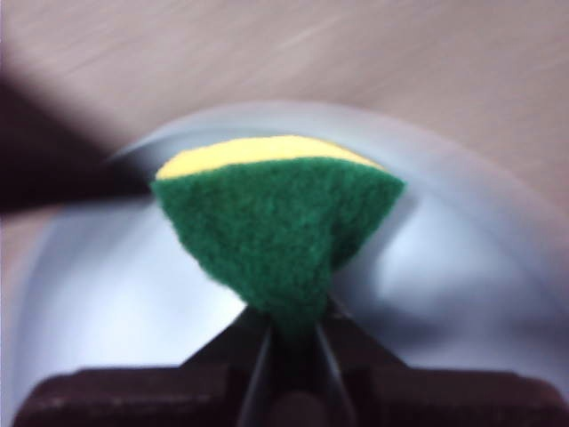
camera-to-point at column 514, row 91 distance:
37.4 centimetres
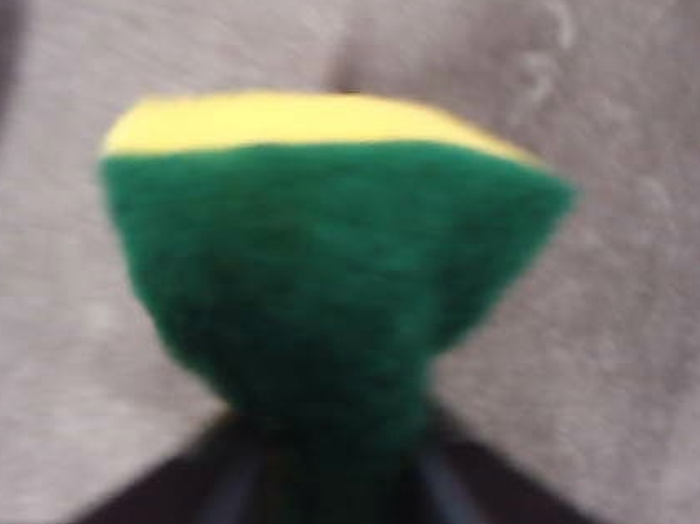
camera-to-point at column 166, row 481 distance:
9.0 centimetres
